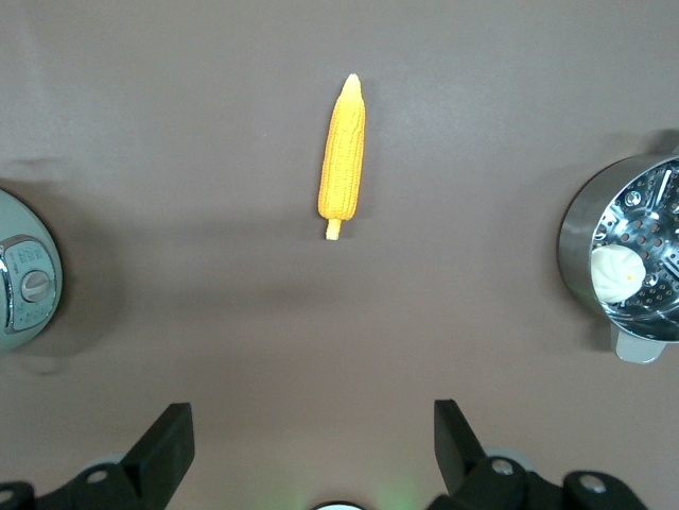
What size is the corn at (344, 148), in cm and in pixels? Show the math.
Physical span ≈ 20.7 cm
Edges: (332, 239), (354, 74)
Span in the image = √((354 - 332)² + (239 - 74)²) = 166 px
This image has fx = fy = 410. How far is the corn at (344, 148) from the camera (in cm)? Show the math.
Distance from the camera = focal length × physical span / span in the image = 410 × 20.7 / 166 = 51.1 cm
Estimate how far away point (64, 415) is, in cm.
65.0
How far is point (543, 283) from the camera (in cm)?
58.2
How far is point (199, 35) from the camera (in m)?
0.520
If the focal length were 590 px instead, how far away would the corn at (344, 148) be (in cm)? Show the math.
Distance from the camera = focal length × physical span / span in the image = 590 × 20.7 / 166 = 73.6 cm
